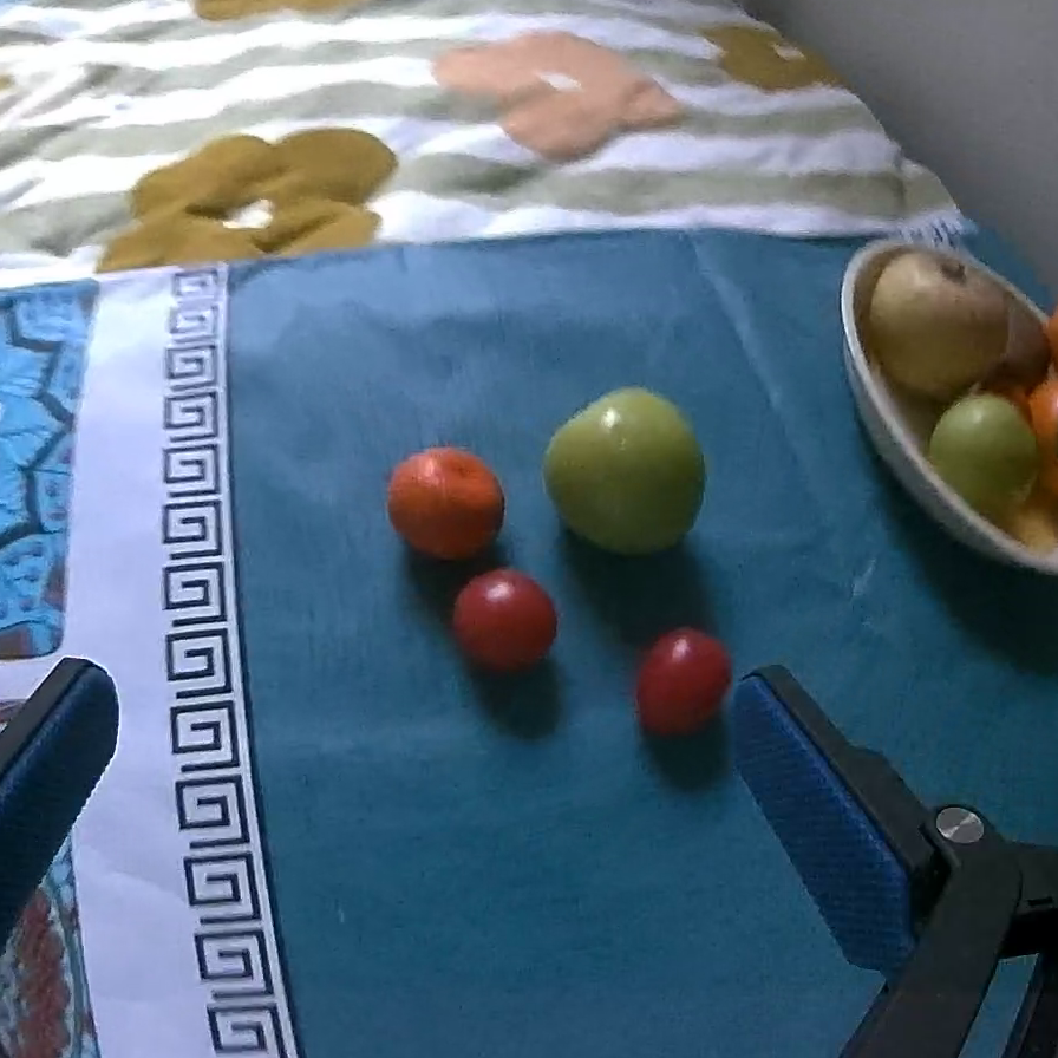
[request] To place the bowl at (887,422) at the apple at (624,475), which direction across the image would it travel, left or right?
[reply] left
[request] Is the apple too wide to be grasped by fingers that can open only to 1 inch?
[reply] yes
